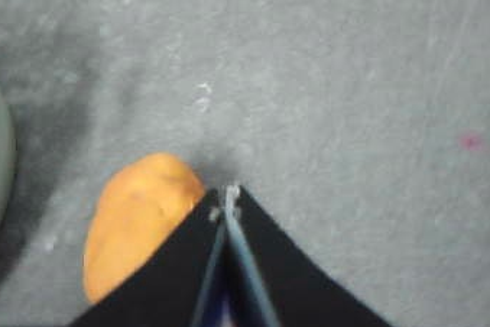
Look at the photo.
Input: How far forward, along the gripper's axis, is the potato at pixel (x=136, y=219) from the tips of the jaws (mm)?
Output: About 140 millimetres
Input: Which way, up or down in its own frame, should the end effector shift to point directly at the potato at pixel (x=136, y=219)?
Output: Down
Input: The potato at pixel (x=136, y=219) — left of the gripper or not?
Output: Yes
